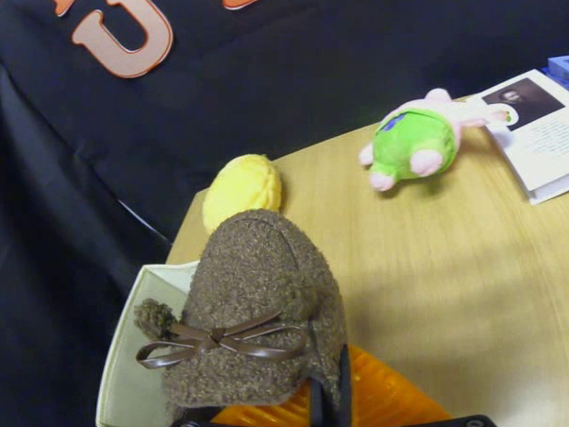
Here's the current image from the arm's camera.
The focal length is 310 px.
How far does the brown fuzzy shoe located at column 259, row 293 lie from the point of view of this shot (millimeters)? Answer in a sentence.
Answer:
Looking through the camera, the brown fuzzy shoe located at column 259, row 293 is about 135 millimeters away.
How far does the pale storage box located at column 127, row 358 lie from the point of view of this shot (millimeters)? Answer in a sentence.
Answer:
Looking through the camera, the pale storage box located at column 127, row 358 is about 277 millimeters away.
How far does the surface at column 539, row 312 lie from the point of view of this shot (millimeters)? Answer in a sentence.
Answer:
Looking through the camera, the surface at column 539, row 312 is about 220 millimeters away.
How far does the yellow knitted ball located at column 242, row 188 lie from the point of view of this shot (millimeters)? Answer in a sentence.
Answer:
Looking through the camera, the yellow knitted ball located at column 242, row 188 is about 527 millimeters away.
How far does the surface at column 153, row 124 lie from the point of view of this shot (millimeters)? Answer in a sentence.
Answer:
Looking through the camera, the surface at column 153, row 124 is about 742 millimeters away.
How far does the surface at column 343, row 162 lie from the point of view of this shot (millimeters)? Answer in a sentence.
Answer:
Looking through the camera, the surface at column 343, row 162 is about 588 millimeters away.
